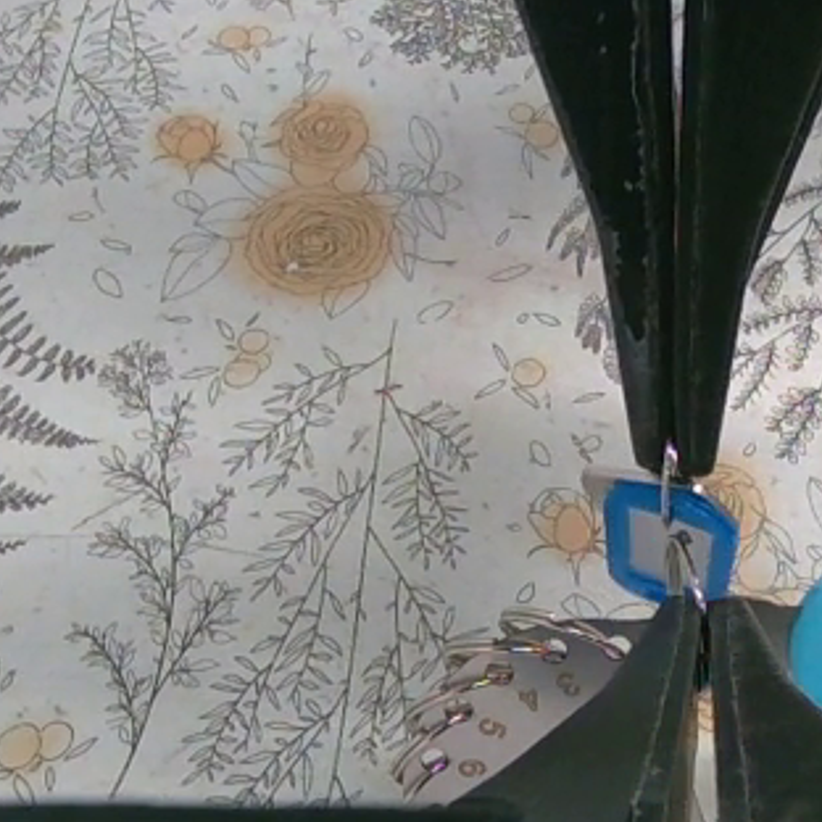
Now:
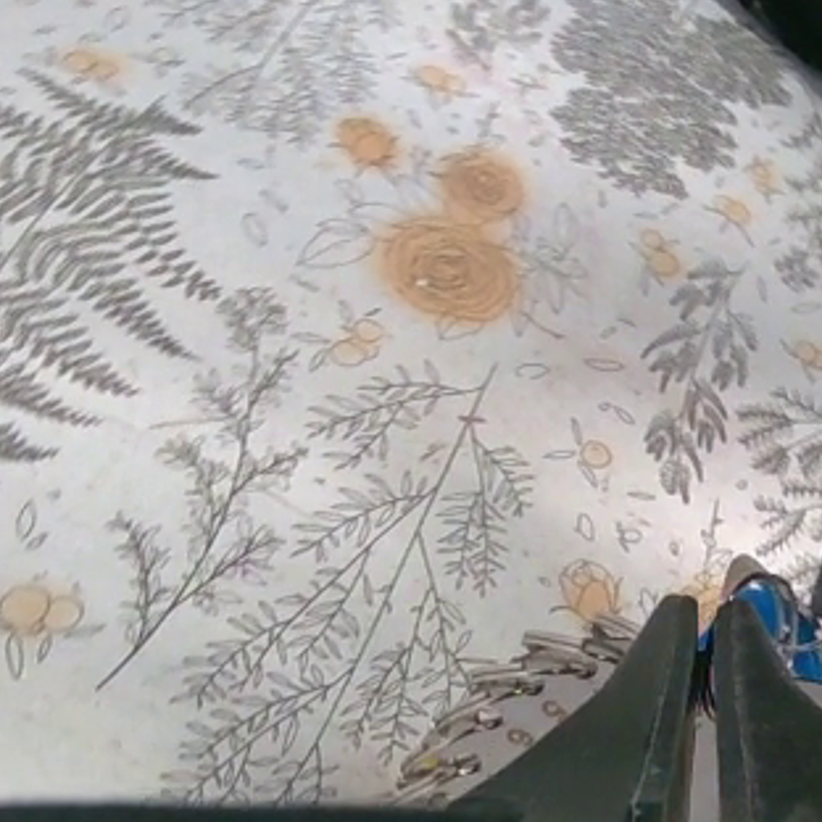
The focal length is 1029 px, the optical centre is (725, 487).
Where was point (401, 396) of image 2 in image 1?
[309, 394]
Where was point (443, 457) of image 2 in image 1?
[371, 440]
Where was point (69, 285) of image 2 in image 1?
out of view
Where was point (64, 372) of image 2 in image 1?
out of view
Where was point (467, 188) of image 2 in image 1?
[308, 144]
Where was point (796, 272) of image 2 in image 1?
hidden
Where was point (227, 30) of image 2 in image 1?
[10, 84]
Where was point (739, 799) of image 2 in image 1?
on the gripper
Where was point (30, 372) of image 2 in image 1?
out of view
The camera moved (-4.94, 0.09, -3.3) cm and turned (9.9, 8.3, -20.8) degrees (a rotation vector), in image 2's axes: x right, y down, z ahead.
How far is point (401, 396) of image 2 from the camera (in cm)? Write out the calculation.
In image 1: (309, 394)
Lens distortion: small
Corrected for the turn = (309, 394) rotated by (-9.9, -8.3, 20.8) degrees = (167, 391)
Parallax in x = 167 - 401 = -234 px
Pixels from centre = 167 - 725 = -558 px
Depth = (focal length * move right - pixels from centre * move ahead) / parallax = (1029 * (-4.94) - (-558) * (-3.3)) / (-234) = (-5083.26 - 1841.4) / (-234) = -6924.66 / (-234) = 29.6 cm
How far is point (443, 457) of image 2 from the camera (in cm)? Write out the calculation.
In image 1: (371, 440)
Lens distortion: small
Corrected for the turn = (371, 440) rotated by (-9.9, -8.3, 20.8) degrees = (209, 459)
Parallax in x = 209 - 443 = -234 px
Pixels from centre = 209 - 725 = -516 px
Depth = (focal length * move right - pixels from centre * move ahead) / parallax = (1029 * (-4.94) - (-516) * (-3.3)) / (-234) = (-5083.26 - 1702.8) / (-234) = -6786.06 / (-234) = 29.0 cm
